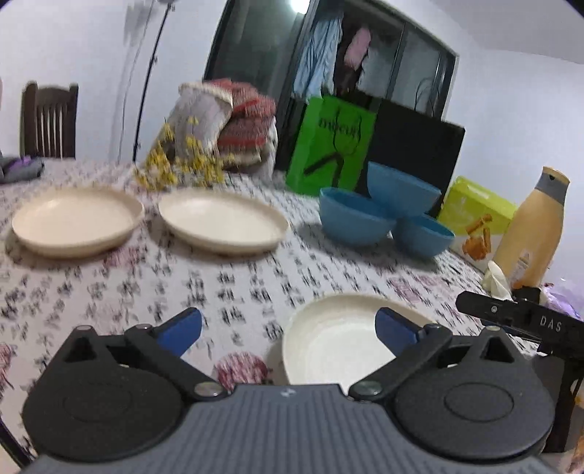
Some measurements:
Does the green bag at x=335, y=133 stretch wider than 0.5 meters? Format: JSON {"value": false}
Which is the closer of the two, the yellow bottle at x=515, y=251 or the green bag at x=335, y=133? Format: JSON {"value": "yellow bottle"}
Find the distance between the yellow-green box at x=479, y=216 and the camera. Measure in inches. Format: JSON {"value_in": 23.6}
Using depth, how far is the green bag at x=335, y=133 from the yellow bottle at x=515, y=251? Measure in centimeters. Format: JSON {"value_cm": 54.5}
